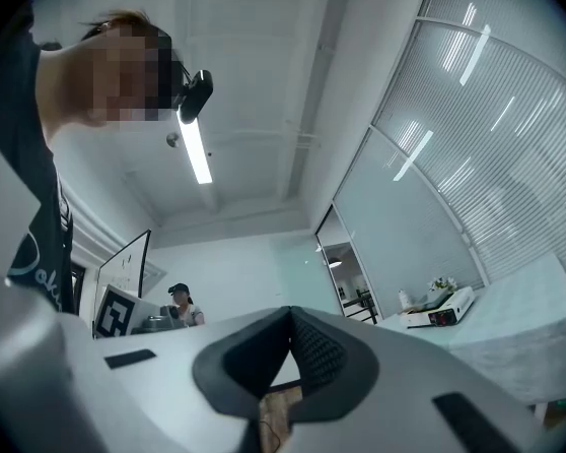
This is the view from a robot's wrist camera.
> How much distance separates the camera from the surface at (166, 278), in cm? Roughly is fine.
228
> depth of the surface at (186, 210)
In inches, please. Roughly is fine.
122
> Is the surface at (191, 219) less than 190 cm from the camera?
No
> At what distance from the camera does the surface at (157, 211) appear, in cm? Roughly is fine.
284
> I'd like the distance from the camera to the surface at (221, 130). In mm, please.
1837
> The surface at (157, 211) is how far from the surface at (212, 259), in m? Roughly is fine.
1.76
